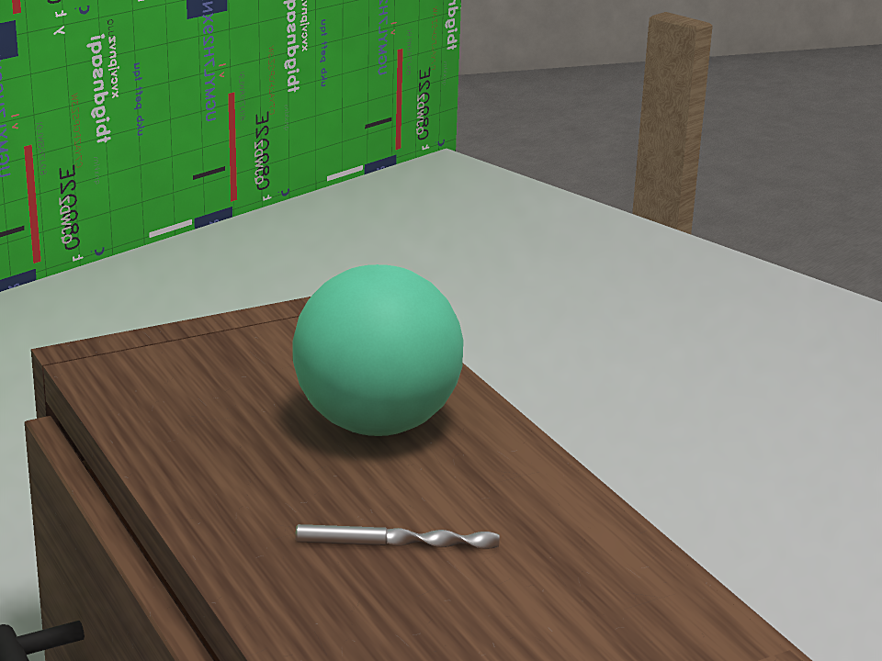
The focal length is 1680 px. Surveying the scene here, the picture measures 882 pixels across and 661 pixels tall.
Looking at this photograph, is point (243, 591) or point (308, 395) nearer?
point (243, 591)

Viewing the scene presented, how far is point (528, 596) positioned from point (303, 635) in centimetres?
7.8

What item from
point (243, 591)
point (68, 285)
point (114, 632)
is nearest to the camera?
point (243, 591)

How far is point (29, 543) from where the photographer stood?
0.885m

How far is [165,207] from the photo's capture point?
4.100 feet

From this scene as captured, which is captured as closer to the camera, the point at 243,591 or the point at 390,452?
the point at 243,591

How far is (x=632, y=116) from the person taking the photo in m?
3.661

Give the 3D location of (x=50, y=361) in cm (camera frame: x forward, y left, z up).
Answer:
(71.1, 16.5, -1.3)

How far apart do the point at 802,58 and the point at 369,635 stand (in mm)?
3749

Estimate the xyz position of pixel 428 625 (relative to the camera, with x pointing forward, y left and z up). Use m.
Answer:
(0.550, 0.004, -0.097)

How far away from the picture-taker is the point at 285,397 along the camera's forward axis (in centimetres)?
69.0

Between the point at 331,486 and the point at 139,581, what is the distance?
0.079 meters

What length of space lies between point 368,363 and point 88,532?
12.6cm

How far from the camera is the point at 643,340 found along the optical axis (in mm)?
1128

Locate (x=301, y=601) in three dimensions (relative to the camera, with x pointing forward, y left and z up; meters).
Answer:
(0.560, 0.046, -0.090)

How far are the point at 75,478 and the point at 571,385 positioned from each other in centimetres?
46.3

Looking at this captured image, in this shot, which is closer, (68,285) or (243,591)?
(243,591)

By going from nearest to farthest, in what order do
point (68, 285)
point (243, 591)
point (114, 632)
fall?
point (243, 591) → point (114, 632) → point (68, 285)

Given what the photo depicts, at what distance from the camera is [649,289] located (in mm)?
1203

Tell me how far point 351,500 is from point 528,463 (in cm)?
7.3

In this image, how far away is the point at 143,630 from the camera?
0.591 metres

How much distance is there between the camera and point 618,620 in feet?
1.825

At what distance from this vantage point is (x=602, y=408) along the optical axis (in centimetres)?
103.8
